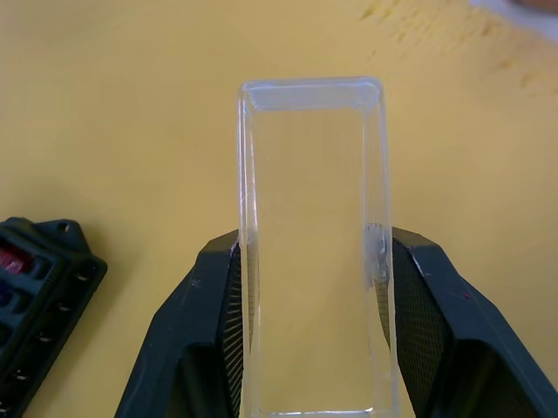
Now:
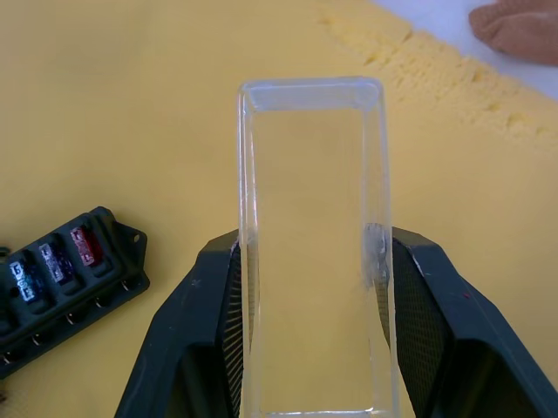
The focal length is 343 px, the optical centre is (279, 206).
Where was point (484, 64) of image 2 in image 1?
[496, 14]
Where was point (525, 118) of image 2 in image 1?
[541, 76]
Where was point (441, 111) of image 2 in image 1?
[447, 70]
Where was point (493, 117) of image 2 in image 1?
[506, 76]
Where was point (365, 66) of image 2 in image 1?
[362, 20]
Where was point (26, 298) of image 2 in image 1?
out of view
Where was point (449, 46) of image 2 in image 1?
out of view
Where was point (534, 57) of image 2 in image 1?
out of view
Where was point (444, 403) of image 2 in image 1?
on the gripper
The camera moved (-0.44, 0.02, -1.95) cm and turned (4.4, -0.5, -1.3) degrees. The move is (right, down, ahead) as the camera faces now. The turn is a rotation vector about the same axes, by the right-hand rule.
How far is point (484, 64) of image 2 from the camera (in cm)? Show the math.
Match in image 1: (496, 14)
Lens distortion: small
With the camera's turn undone = (496, 14) rotated by (-4.4, 0.5, 1.3) degrees = (496, 51)
Shift in y = 51 − 64 = -13 px
Pixels from centre = 51 − 206 = -155 px
Depth = (focal length × move down − pixels from centre × move ahead) ÷ shift = (343 × 0.02 − (-155) × (-1.95)) ÷ (-13) = (6.86 − 302.25) ÷ (-13) = -295.39 ÷ (-13) = 22.7 cm
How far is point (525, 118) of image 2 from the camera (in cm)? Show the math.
Match in image 1: (541, 76)
Lens distortion: small
With the camera's turn undone = (541, 76) rotated by (-4.4, 0.5, 1.3) degrees = (542, 110)
Shift in x = 542 − 525 = 17 px
Pixels from centre = 542 − 279 = 263 px
Depth = (focal length × move right − pixels from centre × move ahead) ÷ shift = (343 × (-0.44) − 263 × (-1.95)) ÷ 17 = (-150.92 − (-512.85)) ÷ 17 = 361.93 ÷ 17 = 21.3 cm
